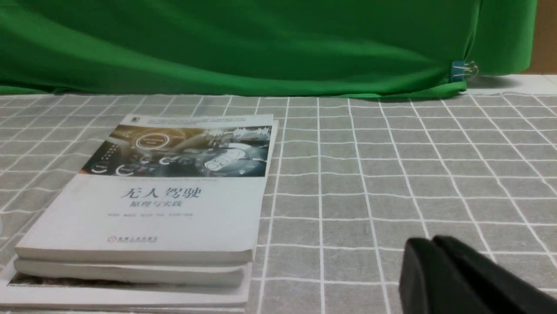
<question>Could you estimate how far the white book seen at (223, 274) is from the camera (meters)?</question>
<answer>0.306 m</answer>
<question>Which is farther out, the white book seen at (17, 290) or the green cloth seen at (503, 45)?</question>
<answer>the green cloth</answer>
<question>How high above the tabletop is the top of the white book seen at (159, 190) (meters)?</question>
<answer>0.033 m</answer>
